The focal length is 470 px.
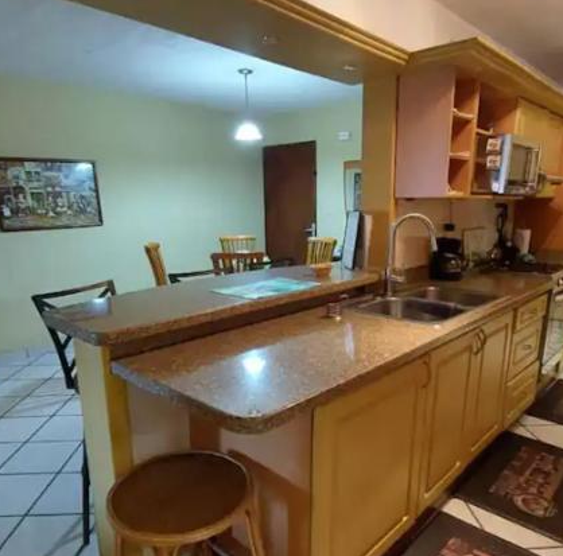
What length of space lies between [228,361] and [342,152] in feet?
14.4

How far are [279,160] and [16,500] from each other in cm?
475

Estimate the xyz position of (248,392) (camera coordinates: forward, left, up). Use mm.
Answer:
(1196, 84, -297)

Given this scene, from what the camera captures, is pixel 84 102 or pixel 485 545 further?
pixel 84 102

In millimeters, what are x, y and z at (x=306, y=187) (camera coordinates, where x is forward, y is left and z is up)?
(5768, -302, 1063)

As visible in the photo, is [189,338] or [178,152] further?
[178,152]

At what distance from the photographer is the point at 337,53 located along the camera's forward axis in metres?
2.10

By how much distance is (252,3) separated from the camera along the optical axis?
1631 millimetres

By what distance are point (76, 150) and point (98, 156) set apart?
0.22 metres

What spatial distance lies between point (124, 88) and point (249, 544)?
4.25 m

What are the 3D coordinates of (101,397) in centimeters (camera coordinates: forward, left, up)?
(146, 56, -38)

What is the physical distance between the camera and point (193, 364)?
4.61ft

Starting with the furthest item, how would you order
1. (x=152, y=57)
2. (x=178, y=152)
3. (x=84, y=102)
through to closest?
(x=178, y=152)
(x=84, y=102)
(x=152, y=57)

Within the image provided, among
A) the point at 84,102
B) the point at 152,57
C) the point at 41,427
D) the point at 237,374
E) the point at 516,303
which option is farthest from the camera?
the point at 84,102

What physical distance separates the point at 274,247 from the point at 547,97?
12.5 feet

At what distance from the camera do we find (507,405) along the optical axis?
8.09 feet

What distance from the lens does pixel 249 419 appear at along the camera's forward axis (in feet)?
3.46

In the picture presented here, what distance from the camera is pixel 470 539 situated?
72.2 inches

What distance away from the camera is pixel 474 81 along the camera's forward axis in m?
2.50

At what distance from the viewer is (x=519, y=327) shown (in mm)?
2434

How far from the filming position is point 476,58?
2185 millimetres

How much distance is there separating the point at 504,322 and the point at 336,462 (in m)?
1.34

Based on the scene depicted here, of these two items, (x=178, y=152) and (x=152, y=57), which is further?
(x=178, y=152)
